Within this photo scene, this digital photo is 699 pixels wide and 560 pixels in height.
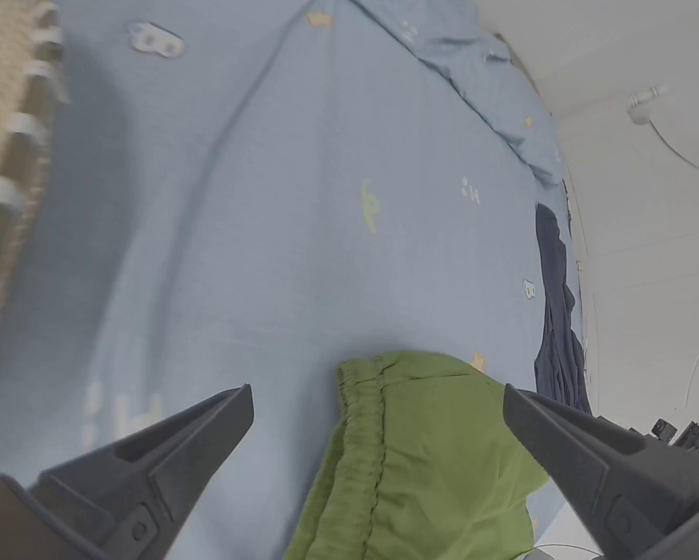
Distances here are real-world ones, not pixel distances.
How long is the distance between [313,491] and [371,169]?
0.840 feet

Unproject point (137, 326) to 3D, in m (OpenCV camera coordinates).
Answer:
(-0.109, 0.025, 0.122)

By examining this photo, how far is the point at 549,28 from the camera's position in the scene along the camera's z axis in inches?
31.92

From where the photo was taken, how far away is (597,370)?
0.662 m

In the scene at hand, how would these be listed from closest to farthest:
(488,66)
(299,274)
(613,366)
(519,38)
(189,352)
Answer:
(189,352) < (299,274) < (488,66) < (613,366) < (519,38)

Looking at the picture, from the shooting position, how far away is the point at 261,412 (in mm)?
158

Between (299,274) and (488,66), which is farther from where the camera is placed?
(488,66)

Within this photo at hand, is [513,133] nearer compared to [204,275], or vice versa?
[204,275]

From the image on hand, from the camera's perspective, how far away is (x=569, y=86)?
3.077 feet

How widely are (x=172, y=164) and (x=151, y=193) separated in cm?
2.3

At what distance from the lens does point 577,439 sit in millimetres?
51

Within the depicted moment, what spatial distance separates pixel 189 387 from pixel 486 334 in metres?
0.321

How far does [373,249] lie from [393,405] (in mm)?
125

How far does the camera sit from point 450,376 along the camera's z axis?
0.704ft

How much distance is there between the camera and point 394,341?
0.753ft

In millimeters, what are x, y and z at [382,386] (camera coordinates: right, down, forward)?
(22, 73, 182)

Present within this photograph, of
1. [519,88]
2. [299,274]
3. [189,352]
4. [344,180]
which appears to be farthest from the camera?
[519,88]

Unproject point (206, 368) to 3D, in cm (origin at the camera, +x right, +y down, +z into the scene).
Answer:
(-8.1, 5.0, 14.3)

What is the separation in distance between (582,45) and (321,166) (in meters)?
1.784

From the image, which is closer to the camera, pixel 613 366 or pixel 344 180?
pixel 344 180

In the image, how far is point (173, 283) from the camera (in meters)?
0.139

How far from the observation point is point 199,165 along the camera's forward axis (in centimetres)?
15.4

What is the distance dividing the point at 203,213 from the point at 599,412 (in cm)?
110.5
